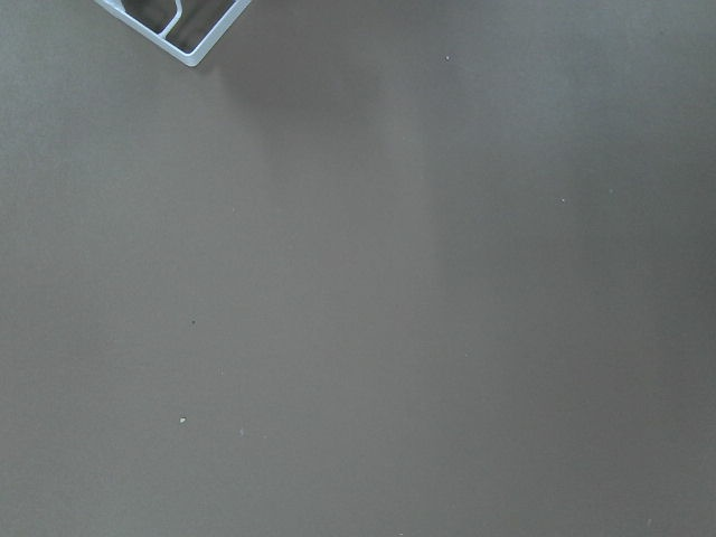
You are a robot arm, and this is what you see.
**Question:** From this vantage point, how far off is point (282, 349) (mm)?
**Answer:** 345

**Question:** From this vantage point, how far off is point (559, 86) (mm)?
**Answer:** 401

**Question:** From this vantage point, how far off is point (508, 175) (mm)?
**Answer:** 384

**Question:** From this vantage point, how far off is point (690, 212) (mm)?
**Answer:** 397

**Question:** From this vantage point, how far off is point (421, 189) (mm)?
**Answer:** 375

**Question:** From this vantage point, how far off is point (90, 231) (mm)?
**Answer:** 343

